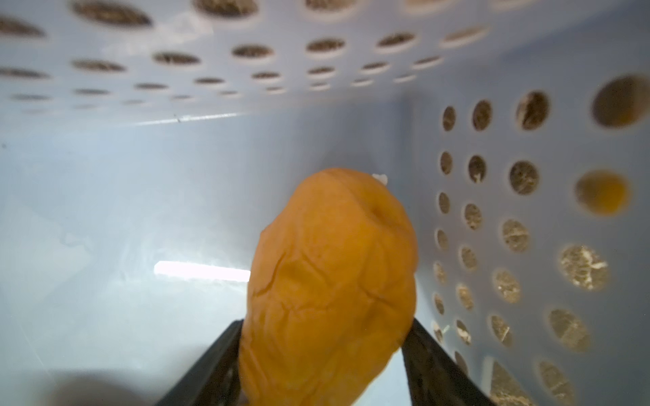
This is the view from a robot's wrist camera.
Please give the three-axis offset from the jaws to the blue basket at pixel x=140, y=193. Measure in mm. Digits only. Positive means right and up and forward.
(-81, 47, 26)
